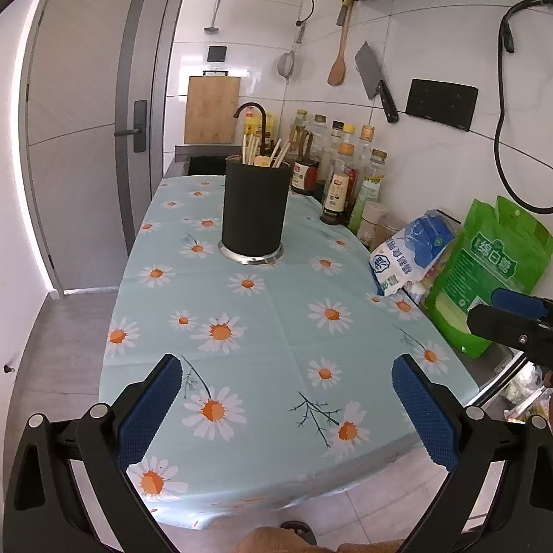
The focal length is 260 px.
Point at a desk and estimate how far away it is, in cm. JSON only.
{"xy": [270, 340], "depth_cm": 31.4}
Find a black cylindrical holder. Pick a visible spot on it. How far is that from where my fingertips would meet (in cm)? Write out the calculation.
Where the fingertips would meet: pixel (288, 353), depth ~ 13.1 cm
Black cylindrical holder: pixel (254, 208), depth ~ 38.7 cm
Forward = object depth - fingertip depth = 38.7 - 13.1 = 25.6 cm
Right of the fingertips ~ -5.3 cm
Down from the fingertips ~ -15.1 cm
Distance = sqrt(forward**2 + right**2 + down**2) = sqrt(25.6**2 + (-5.3)**2 + (-15.1)**2) = 30.2 cm
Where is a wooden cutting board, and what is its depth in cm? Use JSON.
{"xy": [210, 110], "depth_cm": 102.7}
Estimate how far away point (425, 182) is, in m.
0.440
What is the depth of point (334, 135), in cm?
63.1
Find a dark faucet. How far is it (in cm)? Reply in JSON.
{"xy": [263, 126], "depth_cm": 104.8}
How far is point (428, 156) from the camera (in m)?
0.415
